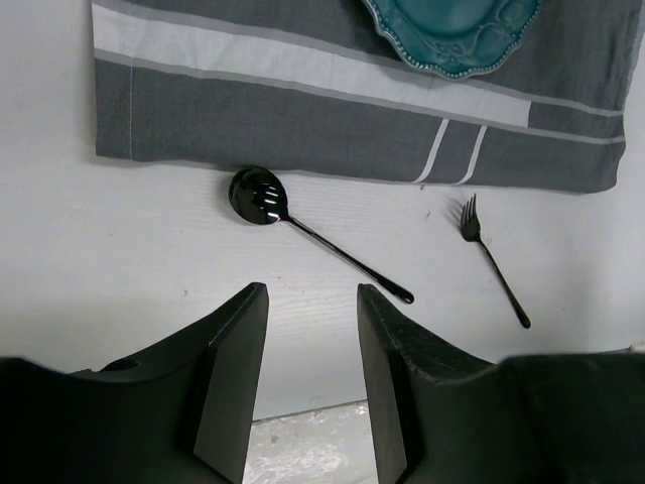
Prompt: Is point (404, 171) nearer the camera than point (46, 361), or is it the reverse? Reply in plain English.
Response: Pretty sure it's point (46, 361).

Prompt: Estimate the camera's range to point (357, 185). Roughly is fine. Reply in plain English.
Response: Approximately 33cm.

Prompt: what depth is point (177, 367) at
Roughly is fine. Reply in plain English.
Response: 7cm from the camera.

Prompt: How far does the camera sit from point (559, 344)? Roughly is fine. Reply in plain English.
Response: About 51cm.

